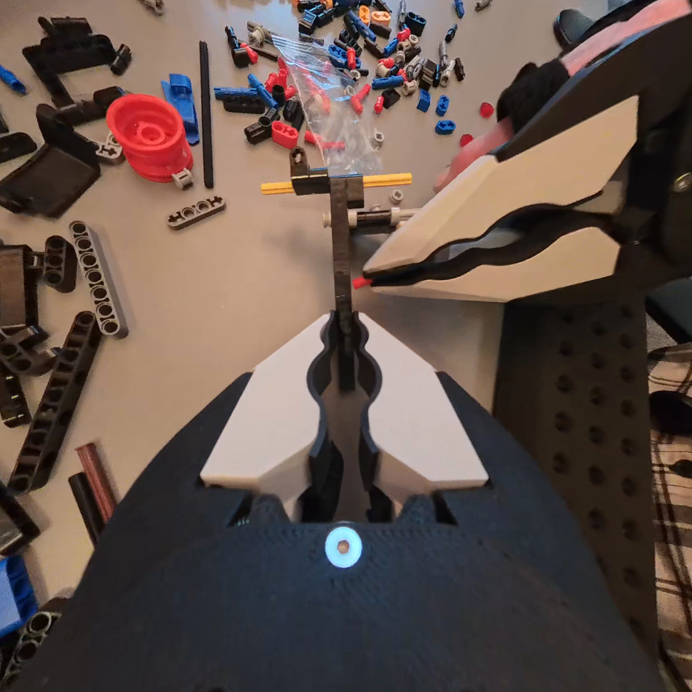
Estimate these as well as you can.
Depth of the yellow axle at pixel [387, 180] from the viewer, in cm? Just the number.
13.9

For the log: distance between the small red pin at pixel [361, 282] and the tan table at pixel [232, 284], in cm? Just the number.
6.6

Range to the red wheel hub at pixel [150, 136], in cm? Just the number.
14.4

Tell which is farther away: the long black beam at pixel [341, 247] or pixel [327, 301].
pixel [327, 301]

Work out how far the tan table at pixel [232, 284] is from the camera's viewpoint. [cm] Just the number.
14.8

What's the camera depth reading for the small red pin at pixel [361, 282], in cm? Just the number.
14.4

